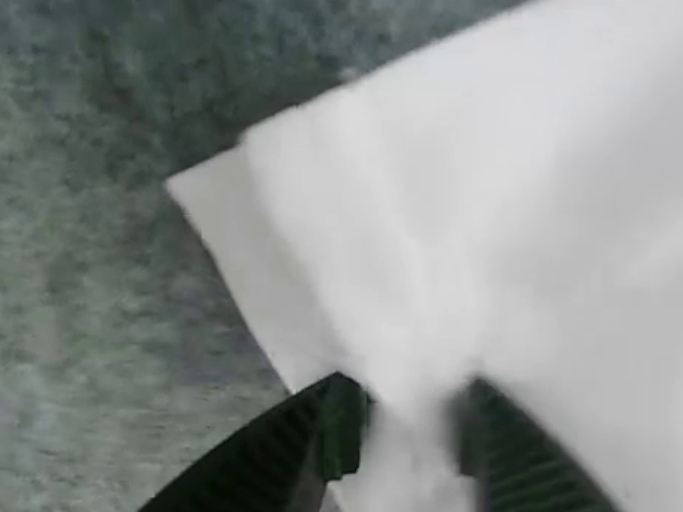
How far away from the viewer does the spot at pixel (x=264, y=169) sit? Tell me briefly.
Answer: About 10.6 centimeters.
So how far away from us is the spot at pixel (x=94, y=297) in this picture? Answer in a sentence.
Answer: That's 11.9 centimeters.
Check which of the spot at pixel (x=295, y=340) and the spot at pixel (x=558, y=93) is farther from the camera. Tell me briefly.
Answer: Looks like the spot at pixel (x=295, y=340).
More than 20 centimeters between the camera and the spot at pixel (x=611, y=386)? Yes or no?
Answer: No
Work out how far the spot at pixel (x=512, y=406) is from the camera's viewpoint. Answer in a sentence.
Answer: It's about 11.1 centimeters away.
Is the spot at pixel (x=508, y=299) less than 22 centimeters away from where the picture was taken? Yes or no?
Answer: Yes
